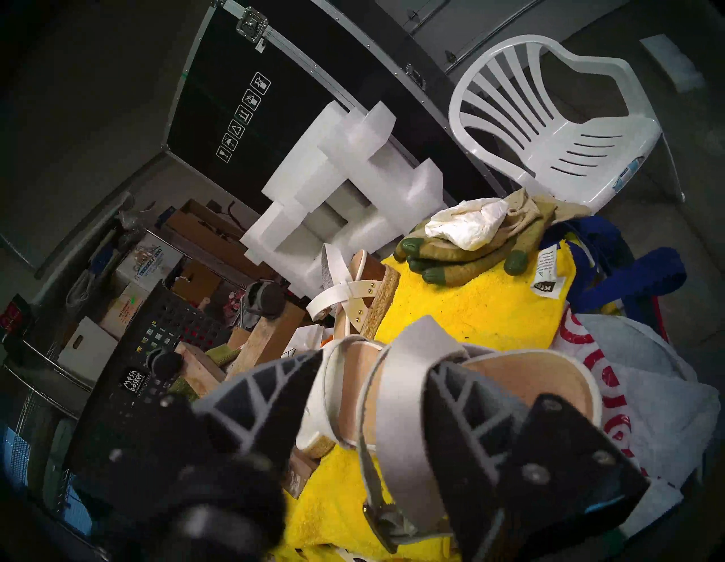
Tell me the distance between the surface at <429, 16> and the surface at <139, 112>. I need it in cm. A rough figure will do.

Approx. 314 cm.

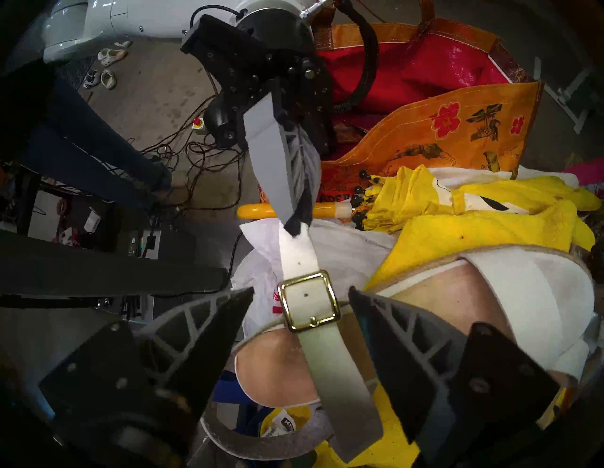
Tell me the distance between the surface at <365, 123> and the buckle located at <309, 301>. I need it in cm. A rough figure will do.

Approx. 36 cm.

